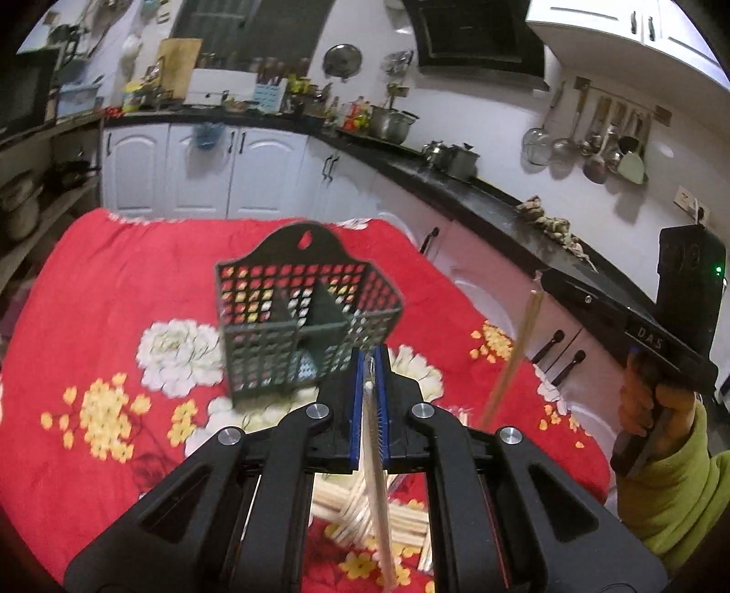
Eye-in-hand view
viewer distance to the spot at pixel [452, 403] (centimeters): 33.2
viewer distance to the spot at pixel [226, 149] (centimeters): 127.2
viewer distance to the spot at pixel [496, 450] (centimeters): 6.2
